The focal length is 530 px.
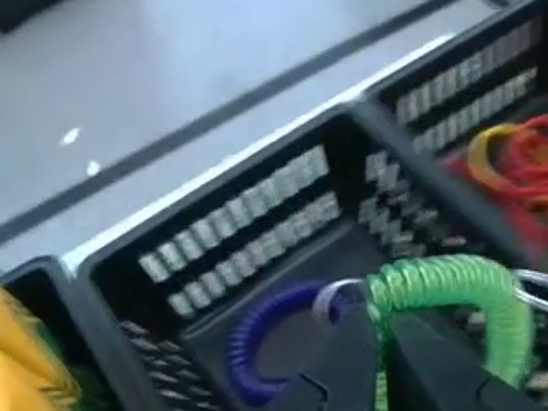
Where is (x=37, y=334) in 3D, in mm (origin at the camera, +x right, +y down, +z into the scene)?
(-66, 36, 154)

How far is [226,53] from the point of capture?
1897 mm

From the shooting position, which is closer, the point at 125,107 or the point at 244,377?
the point at 244,377

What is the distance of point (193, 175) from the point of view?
1594 millimetres

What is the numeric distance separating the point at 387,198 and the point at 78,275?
0.356ft

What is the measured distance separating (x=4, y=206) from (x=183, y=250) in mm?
1628

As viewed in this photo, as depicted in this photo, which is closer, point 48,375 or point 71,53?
point 48,375

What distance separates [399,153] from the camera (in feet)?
0.59

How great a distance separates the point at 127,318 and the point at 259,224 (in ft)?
0.19

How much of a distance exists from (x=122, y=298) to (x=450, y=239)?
111mm

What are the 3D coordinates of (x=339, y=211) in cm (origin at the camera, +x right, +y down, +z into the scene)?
(2.8, 0.3, 22.0)

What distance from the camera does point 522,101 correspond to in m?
0.24

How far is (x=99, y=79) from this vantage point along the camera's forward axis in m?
1.91

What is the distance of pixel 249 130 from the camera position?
1.66 metres

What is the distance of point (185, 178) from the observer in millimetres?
1590

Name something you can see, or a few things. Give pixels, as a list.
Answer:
- green coil band [458,296]

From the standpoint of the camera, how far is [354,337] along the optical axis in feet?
0.28
